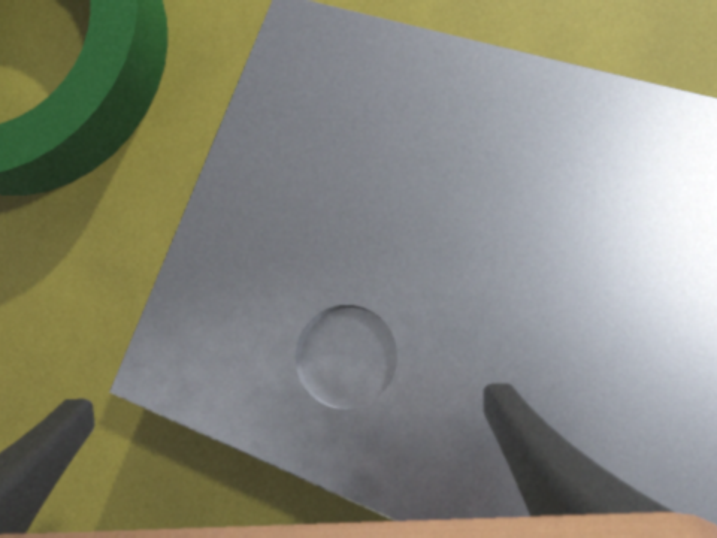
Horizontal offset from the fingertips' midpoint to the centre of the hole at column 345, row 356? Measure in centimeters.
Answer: about 1.4 cm
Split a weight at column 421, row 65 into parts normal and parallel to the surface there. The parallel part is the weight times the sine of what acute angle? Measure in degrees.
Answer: about 0°
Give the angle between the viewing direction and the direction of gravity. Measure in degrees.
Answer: about 15°
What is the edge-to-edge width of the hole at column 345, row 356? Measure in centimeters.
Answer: about 2.9 cm
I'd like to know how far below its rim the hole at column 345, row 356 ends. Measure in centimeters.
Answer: about 0.7 cm
